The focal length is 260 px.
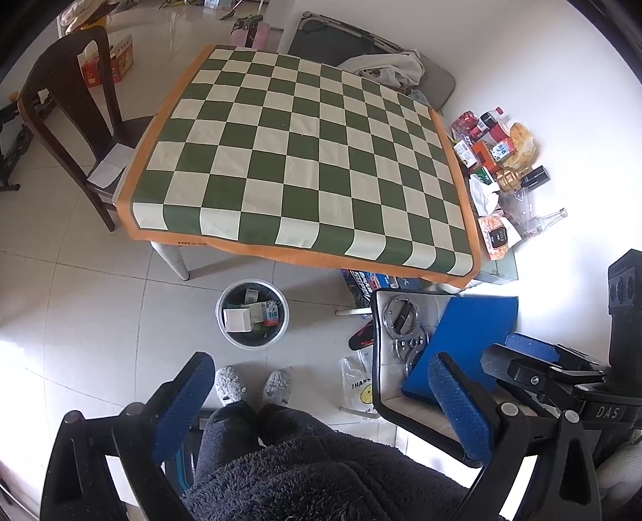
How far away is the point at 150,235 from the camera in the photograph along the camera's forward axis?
43.9 centimetres

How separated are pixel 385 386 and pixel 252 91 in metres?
0.937

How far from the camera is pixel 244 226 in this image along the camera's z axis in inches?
17.50

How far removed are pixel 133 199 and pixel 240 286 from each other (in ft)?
1.751

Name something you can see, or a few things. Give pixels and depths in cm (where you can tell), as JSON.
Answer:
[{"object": "table", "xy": [174, 255], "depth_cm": 70.3}, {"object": "pale tiled floor", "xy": [85, 296]}, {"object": "green-and-cream checkered tablecloth", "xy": [301, 160], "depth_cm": 51.9}, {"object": "round grey trash bin", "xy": [231, 335], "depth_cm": 78.8}]

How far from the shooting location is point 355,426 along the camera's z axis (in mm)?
1074

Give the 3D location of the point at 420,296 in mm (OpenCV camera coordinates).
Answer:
(363, 126, 887)

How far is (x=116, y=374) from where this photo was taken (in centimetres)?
76.7

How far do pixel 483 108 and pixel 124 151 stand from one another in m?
1.494

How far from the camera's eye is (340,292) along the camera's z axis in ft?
4.154

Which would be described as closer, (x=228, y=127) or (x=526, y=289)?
(x=228, y=127)

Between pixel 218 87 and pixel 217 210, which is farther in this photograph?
pixel 218 87

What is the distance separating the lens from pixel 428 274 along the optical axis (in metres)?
0.626

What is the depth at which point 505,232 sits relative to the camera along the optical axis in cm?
61.1

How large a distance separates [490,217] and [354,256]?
44.0 cm

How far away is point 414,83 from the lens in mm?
1083

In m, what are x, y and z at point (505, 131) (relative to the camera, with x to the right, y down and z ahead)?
(0.712, -0.515, 0.725)

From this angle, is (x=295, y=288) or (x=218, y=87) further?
(x=295, y=288)
